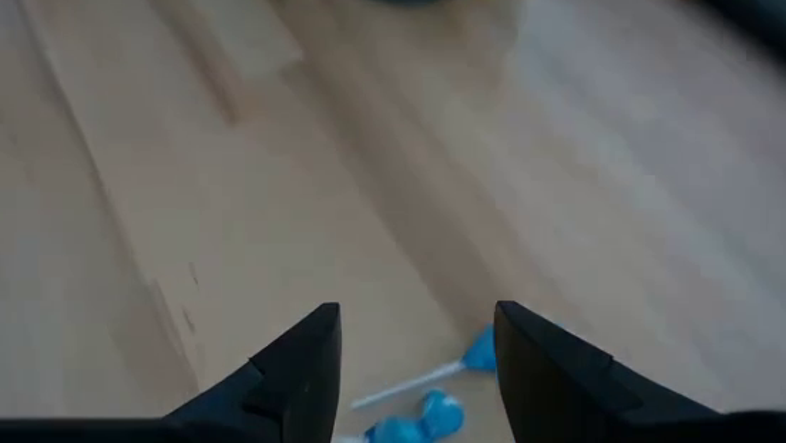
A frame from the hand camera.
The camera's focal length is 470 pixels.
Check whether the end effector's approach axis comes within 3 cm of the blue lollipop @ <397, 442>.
nope
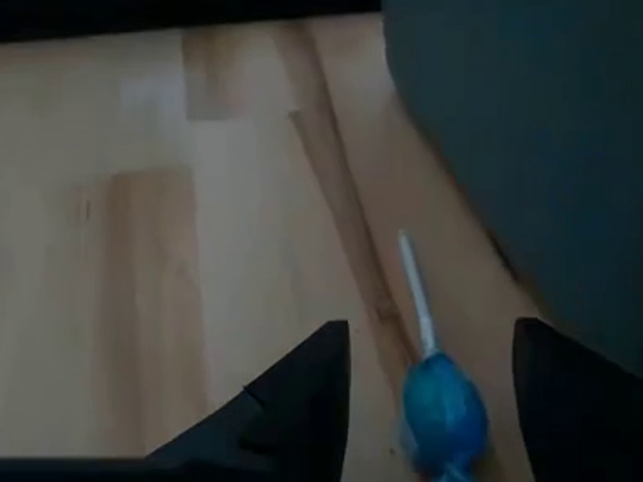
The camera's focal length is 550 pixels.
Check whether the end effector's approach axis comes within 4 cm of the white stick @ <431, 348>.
yep
